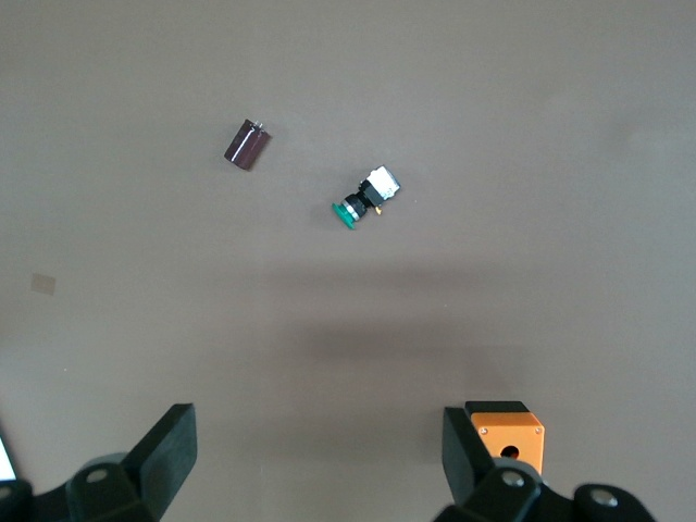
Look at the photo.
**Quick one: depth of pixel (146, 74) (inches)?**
19.3 inches

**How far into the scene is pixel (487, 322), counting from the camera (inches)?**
20.8 inches

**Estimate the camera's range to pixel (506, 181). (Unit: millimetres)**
503 millimetres

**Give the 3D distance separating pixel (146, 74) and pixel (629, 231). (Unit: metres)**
0.609 metres

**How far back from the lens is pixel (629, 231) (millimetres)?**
509 millimetres

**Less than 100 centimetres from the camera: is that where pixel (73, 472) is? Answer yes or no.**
yes

